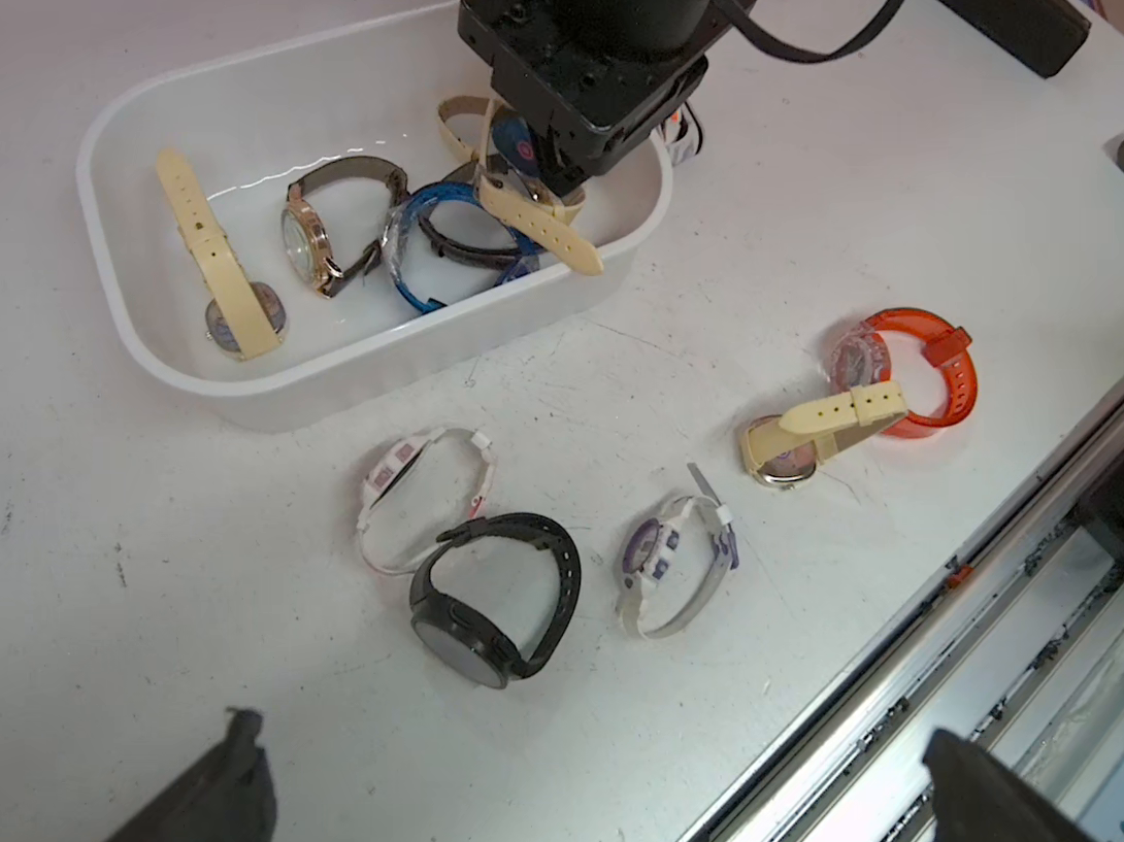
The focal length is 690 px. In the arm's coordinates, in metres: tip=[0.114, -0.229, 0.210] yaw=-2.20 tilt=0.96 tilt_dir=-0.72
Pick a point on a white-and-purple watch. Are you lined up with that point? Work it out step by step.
White-and-purple watch: pixel (667, 551)
Going straight down, the gripper lands at: (519, 777)
Gap right in the picture ~ 0.057 m
Gap up in the picture ~ 0.077 m
Picture right, in the arm's axes = (cos(yaw), sin(yaw)) = (cos(-2.20), sin(-2.20)) = (-0.589, -0.808)
Picture up, in the arm's axes = (-sin(yaw), cos(yaw)) = (0.808, -0.589)
Move = gap right * picture right + gap up * picture up = 0.057 * (-0.589, -0.808) + 0.077 * (0.808, -0.589) = (0.029, -0.091) m
New position = tip + move = (0.114, -0.229) + (0.029, -0.091) = (0.143, -0.320) m
Distance to move = sqrt(0.029**2 + (-0.091)**2) = 0.096 m
Lined up (within 0.02 m)? 0.096 >= 0.02, so no
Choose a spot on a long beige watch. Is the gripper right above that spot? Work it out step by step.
Long beige watch: pixel (218, 265)
Going straight down, the gripper lands at: (519, 777)
Gap right in the picture ~ -0.138 m
Gap up in the picture ~ 0.180 m
Picture right, in the arm's axes = (cos(yaw), sin(yaw)) = (cos(-2.20), sin(-2.20)) = (-0.589, -0.808)
Picture up, in the arm's axes = (-sin(yaw), cos(yaw)) = (0.808, -0.589)
Move = gap right * picture right + gap up * picture up = -0.138 * (-0.589, -0.808) + 0.180 * (0.808, -0.589) = (0.227, 0.005) m
New position = tip + move = (0.114, -0.229) + (0.227, 0.005) = (0.341, -0.224) m
Distance to move = sqrt(0.227**2 + 0.005**2) = 0.227 m
Lined up (within 0.02 m)? 0.227 >= 0.02, so no
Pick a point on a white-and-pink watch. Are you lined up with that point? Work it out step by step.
White-and-pink watch: pixel (420, 490)
Going straight down, the gripper lands at: (519, 777)
Gap right in the picture ~ -0.050 m
Gap up in the picture ~ 0.108 m
Picture right, in the arm's axes = (cos(yaw), sin(yaw)) = (cos(-2.20), sin(-2.20)) = (-0.589, -0.808)
Picture up, in the arm's axes = (-sin(yaw), cos(yaw)) = (0.808, -0.589)
Move = gap right * picture right + gap up * picture up = -0.050 * (-0.589, -0.808) + 0.108 * (0.808, -0.589) = (0.117, -0.023) m
New position = tip + move = (0.114, -0.229) + (0.117, -0.023) = (0.231, -0.252) m
Distance to move = sqrt(0.117**2 + (-0.023)**2) = 0.119 m
Lined up (within 0.02 m)? 0.119 >= 0.02, so no
